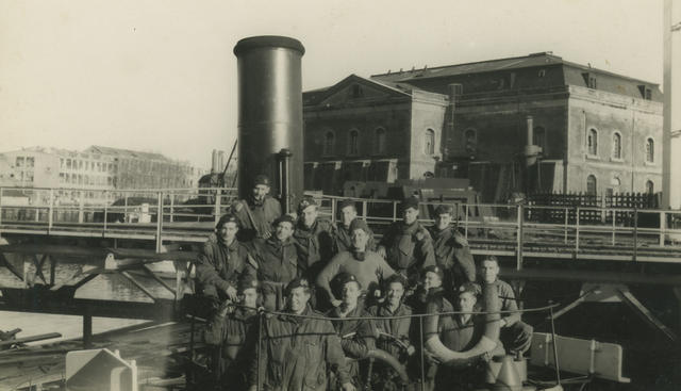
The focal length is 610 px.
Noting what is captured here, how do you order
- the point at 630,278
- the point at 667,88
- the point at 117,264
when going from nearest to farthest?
the point at 630,278 < the point at 117,264 < the point at 667,88

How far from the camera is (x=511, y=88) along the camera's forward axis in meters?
35.8

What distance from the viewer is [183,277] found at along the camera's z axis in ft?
60.3

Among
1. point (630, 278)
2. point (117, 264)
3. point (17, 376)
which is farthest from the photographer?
point (117, 264)

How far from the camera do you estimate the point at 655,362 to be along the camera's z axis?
35.7 feet

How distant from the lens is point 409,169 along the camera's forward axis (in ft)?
119

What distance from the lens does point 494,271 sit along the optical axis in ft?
17.9

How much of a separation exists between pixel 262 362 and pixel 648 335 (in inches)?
418

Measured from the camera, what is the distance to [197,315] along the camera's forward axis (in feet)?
18.9

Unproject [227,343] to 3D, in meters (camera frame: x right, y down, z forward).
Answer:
(-0.91, 1.19, 4.89)

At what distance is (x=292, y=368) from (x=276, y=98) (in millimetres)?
3506

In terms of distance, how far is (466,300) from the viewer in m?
4.98

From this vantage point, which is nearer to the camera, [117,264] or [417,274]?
[417,274]

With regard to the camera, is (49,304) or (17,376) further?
(49,304)

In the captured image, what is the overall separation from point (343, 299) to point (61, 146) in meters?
70.9

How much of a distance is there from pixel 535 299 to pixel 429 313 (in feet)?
26.3

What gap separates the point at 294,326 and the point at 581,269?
830cm

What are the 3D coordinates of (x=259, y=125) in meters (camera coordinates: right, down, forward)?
(-0.94, -0.81, 7.02)

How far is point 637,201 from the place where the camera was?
24.8 meters

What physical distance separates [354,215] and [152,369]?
5150mm

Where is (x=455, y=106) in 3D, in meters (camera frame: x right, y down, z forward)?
(7.13, -5.52, 37.53)

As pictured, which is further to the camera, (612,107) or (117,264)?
(612,107)

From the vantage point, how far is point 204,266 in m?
5.48
